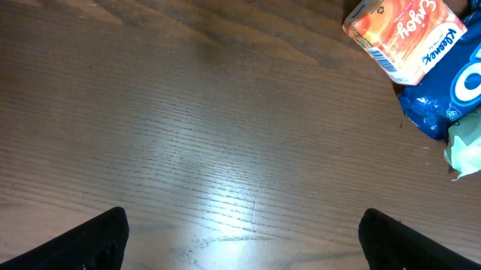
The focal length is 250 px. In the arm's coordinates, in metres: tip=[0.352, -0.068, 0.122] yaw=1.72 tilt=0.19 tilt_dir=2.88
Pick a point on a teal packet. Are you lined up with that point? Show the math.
Teal packet: pixel (463, 149)
Where the gripper would land: (230, 131)
Offset right in the picture: about 0.192 m
Offset up in the picture: about -0.007 m
Picture right, in the arm's axes = (cos(yaw), sin(yaw)) = (cos(1.72), sin(1.72)) = (-0.149, 0.989)
Picture up, in the arm's axes = (-sin(yaw), cos(yaw)) = (-0.989, -0.149)
Move = offset right * picture right + offset up * picture up = 0.192 * (-0.149, 0.989) + (-0.007) * (-0.989, -0.149) = (-0.022, 0.191) m
Target = tip + move = (0.352, -0.068) + (-0.022, 0.191) = (0.330, 0.123) m
Distance to move = sqrt((-0.022)^2 + 0.191^2) = 0.192 m
Lined up (within 0.02 m)? 0.192 >= 0.02, so no
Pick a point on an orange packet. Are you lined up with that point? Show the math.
Orange packet: pixel (406, 31)
Where the gripper would land: (230, 131)
Offset right in the picture: about 0.129 m
Offset up in the picture: about 0.084 m
Picture right, in the arm's axes = (cos(yaw), sin(yaw)) = (cos(1.72), sin(1.72)) = (-0.149, 0.989)
Picture up, in the arm's axes = (-sin(yaw), cos(yaw)) = (-0.989, -0.149)
Move = offset right * picture right + offset up * picture up = 0.129 * (-0.149, 0.989) + 0.084 * (-0.989, -0.149) = (-0.102, 0.115) m
Target = tip + move = (0.352, -0.068) + (-0.102, 0.115) = (0.250, 0.047) m
Distance to move = sqrt((-0.102)^2 + 0.115^2) = 0.154 m
Lined up (within 0.02 m)? 0.154 >= 0.02, so no
